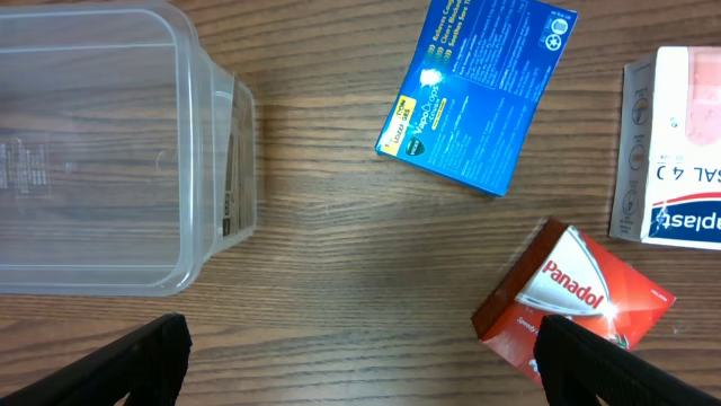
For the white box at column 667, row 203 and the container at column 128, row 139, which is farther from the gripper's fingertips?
the container

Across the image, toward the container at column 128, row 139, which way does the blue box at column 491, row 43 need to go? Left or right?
left

